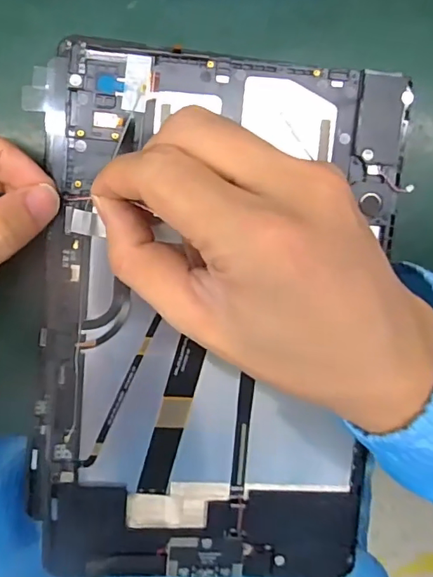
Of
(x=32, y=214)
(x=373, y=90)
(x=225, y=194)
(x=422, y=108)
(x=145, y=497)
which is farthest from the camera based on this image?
(x=422, y=108)

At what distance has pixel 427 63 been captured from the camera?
0.28 meters

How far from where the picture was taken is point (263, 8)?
259mm

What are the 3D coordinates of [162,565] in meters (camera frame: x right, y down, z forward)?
(-0.027, 0.133, 0.251)

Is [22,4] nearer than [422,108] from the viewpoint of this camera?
Yes

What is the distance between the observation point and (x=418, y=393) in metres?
0.19

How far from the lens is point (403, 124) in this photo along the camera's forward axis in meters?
0.23

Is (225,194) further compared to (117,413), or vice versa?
(117,413)

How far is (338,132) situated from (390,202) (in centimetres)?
4.0

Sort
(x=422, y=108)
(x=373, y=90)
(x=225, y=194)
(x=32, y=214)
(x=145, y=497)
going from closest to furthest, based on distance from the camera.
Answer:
(x=225, y=194)
(x=32, y=214)
(x=373, y=90)
(x=145, y=497)
(x=422, y=108)

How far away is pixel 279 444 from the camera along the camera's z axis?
0.994ft

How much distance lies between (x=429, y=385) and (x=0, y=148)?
18.8cm

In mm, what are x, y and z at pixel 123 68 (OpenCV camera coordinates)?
(-40, -93, 200)

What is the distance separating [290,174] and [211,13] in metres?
0.15

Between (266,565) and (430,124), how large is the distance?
0.815ft

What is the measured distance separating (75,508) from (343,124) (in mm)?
216

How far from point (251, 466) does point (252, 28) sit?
246 millimetres

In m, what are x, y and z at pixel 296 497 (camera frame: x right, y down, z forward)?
(0.038, 0.102, 0.259)

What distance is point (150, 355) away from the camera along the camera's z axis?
23.1 centimetres

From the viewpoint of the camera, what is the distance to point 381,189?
0.23 m

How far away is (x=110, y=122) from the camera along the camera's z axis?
20.3 centimetres

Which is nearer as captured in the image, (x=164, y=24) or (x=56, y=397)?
(x=56, y=397)

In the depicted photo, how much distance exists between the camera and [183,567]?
0.827 feet
